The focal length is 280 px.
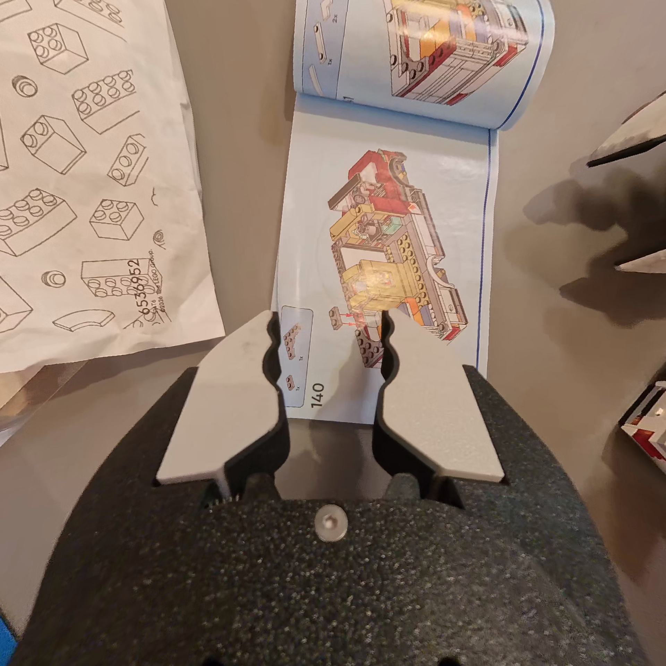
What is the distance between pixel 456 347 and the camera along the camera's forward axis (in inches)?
6.42

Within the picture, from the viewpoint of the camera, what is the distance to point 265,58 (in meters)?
0.17

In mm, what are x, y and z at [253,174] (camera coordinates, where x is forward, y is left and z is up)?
(164, 47, 93)

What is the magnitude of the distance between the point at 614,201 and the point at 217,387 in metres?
0.26

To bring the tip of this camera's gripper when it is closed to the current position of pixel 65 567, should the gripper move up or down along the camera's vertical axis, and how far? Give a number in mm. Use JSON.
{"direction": "down", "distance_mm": 49}

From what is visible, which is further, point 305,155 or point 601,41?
point 601,41

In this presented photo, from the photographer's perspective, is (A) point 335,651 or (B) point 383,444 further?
(B) point 383,444

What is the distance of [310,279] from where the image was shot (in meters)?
0.16

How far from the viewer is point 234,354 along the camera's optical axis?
9.7 cm

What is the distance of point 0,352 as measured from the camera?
3.98 inches

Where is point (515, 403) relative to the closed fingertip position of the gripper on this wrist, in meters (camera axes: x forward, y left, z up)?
(0.023, -0.109, -0.052)

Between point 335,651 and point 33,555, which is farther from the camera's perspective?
point 33,555

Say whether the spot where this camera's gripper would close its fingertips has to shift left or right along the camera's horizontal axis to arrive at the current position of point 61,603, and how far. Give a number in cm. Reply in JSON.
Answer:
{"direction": "left", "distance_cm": 4.2}

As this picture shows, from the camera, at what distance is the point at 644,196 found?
187mm

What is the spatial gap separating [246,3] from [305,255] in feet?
0.54

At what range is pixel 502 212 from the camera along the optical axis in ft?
0.58

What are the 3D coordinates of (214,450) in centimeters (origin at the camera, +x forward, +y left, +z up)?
(6.6, 2.8, -2.8)

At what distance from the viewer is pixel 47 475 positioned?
141 mm

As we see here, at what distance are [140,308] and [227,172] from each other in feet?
0.31

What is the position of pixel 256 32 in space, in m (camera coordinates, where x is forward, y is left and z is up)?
(0.172, 0.047, 0.185)

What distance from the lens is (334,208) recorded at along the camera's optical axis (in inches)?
6.44

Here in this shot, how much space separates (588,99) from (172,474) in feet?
1.01

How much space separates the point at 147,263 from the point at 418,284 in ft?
0.46

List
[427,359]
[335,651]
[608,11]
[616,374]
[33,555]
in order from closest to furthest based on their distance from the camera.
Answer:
[335,651] < [427,359] < [33,555] < [616,374] < [608,11]

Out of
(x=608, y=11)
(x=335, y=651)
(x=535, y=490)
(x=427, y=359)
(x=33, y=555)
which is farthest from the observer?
(x=608, y=11)

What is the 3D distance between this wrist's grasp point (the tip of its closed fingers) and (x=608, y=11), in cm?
29.6

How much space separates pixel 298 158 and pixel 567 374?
20.8 centimetres
